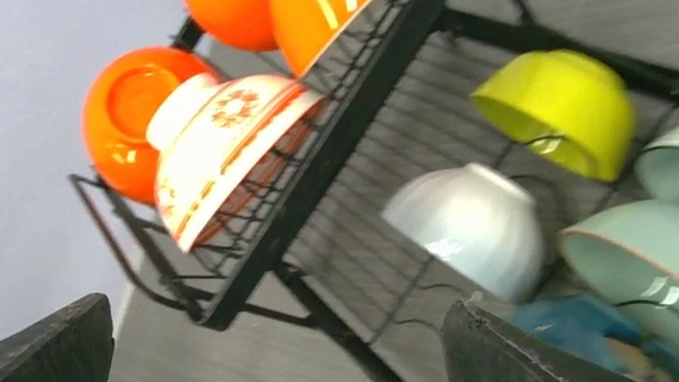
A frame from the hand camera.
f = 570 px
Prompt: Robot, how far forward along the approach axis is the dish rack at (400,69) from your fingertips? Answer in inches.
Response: 6.3 inches

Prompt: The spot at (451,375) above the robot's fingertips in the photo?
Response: no

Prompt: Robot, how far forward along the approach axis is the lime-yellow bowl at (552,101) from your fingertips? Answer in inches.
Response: 8.2 inches

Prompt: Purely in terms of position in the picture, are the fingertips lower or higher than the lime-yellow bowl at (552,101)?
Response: lower

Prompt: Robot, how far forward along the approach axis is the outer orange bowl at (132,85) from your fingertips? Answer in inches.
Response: 8.6 inches

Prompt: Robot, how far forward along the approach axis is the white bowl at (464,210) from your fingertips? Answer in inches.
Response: 6.6 inches

